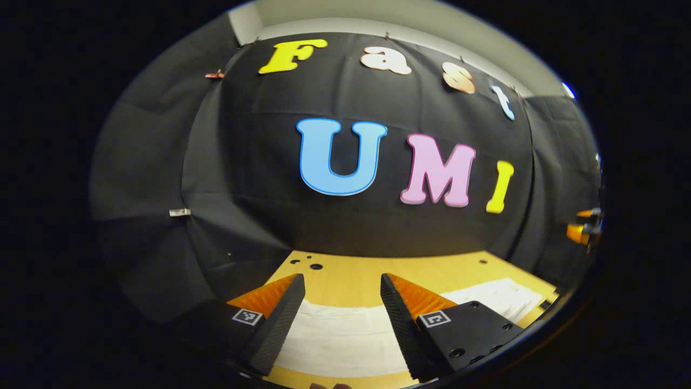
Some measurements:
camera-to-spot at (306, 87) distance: 22 inches
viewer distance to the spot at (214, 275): 19 inches
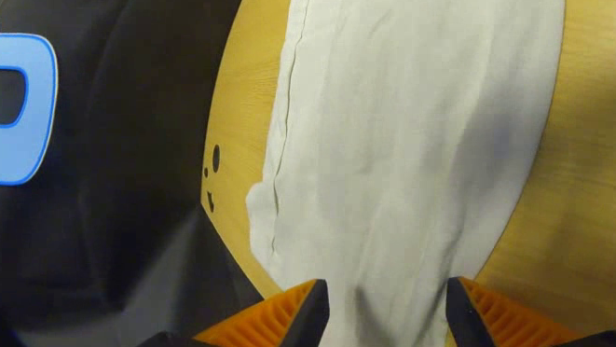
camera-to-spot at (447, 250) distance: 5 inches
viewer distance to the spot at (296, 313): 4 inches
